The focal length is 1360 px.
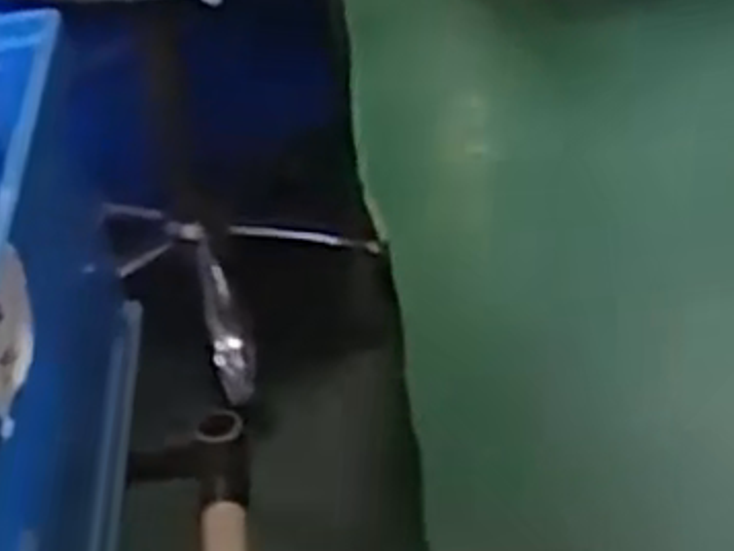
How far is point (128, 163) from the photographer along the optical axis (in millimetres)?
1598

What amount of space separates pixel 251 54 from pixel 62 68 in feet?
1.46

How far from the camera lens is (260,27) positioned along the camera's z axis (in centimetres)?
140.6

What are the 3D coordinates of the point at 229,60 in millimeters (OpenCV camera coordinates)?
(-147, -231, 1466)

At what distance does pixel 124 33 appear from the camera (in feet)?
4.92

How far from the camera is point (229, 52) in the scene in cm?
145.8

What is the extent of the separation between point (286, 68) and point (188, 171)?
23.2 cm

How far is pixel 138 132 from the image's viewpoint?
1574 millimetres

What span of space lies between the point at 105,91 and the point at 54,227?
462mm

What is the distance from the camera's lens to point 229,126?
5.077 ft

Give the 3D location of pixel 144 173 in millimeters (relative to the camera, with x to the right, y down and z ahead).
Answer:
(-257, -119, 1603)

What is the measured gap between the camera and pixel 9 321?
63.3 centimetres

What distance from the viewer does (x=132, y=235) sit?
155.2 centimetres

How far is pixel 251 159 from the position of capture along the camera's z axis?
5.232ft

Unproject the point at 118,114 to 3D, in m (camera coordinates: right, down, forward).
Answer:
(-0.279, -0.183, 1.555)
